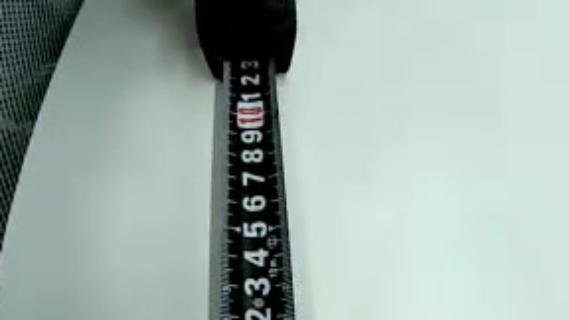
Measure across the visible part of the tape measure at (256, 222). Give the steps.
Real size ≈ 2.2 cm
Edges: (221, 224), (286, 222)
Apparent size = √((286 − 221)² + (224 − 222)²) = 65 px
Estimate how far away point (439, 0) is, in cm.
22.5
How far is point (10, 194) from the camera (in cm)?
19.5
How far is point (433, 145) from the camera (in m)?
0.17
